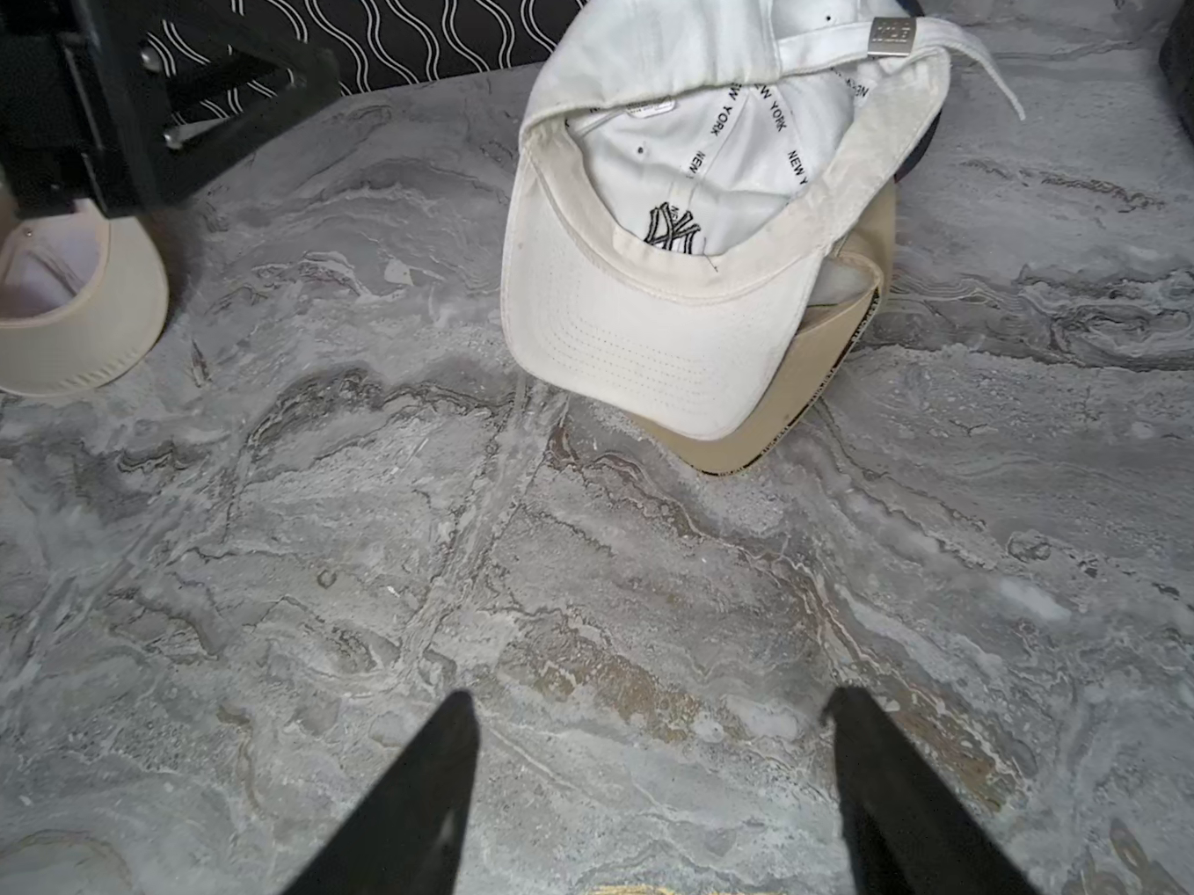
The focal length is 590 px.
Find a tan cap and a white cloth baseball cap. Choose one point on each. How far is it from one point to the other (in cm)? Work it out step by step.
Tan cap: pixel (829, 331), depth ≈ 30.7 cm
White cloth baseball cap: pixel (741, 85), depth ≈ 30.7 cm
Offset across the image ≈ 12.7 cm
Depth offset = 30.7 - 30.7 = 0.0 cm
Straight-line distance = √(offset across the image² + depth offset²) = √(12.7² + 0.0²) = 12.7 cm
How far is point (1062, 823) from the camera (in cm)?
27.6
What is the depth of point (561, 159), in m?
0.33
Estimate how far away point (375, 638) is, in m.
0.38
